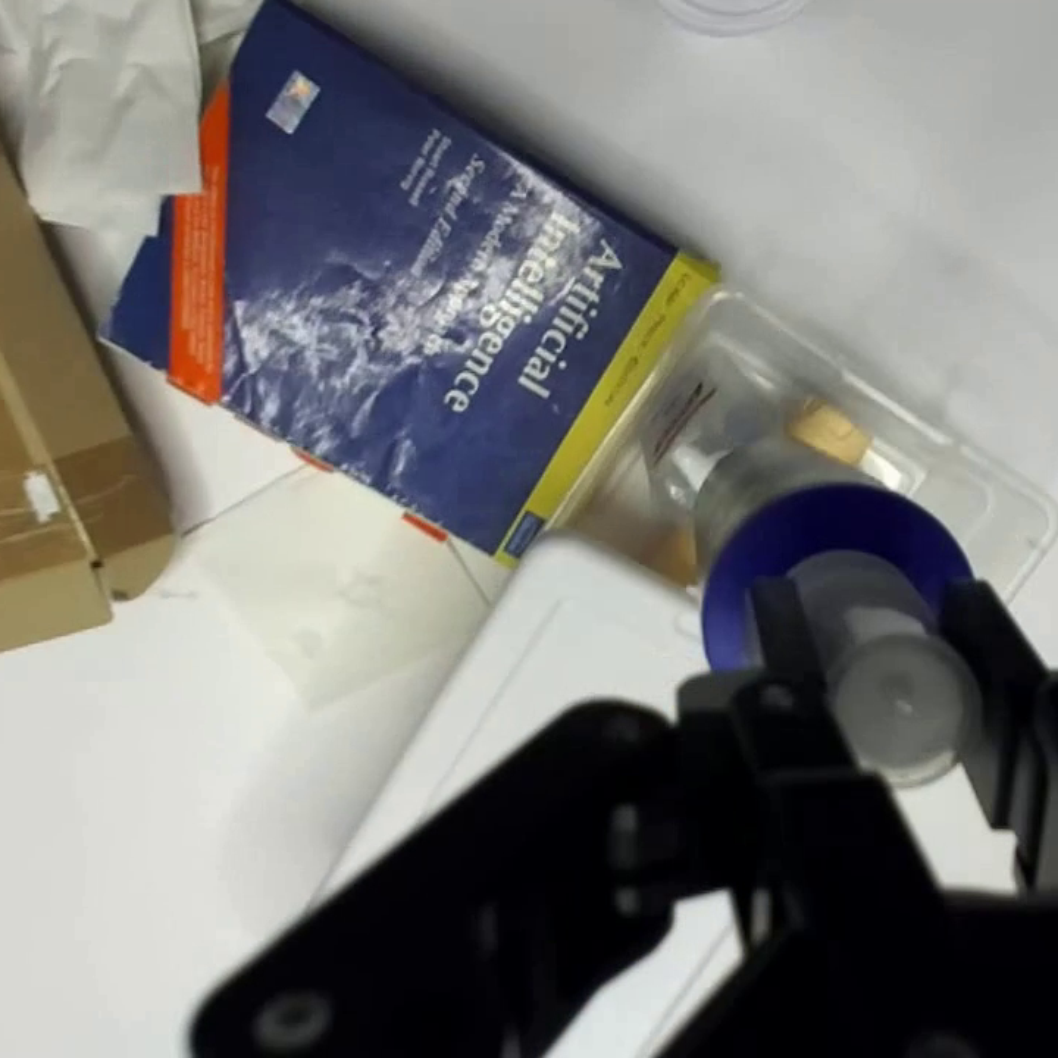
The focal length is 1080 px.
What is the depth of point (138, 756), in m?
0.63
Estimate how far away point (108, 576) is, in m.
0.54
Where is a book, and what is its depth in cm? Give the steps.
Position in the image: (391, 296)
Edge pixels: (203, 174), (610, 430)
Span in the image = sqrt((610 - 203)^2 + (430 - 174)^2) = 481 px
True span ≈ 22.1 cm
Distance from the camera = focal length * true span / span in the image = 1080 * 22.1 / 481 = 49.6 cm
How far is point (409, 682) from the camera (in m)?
0.62
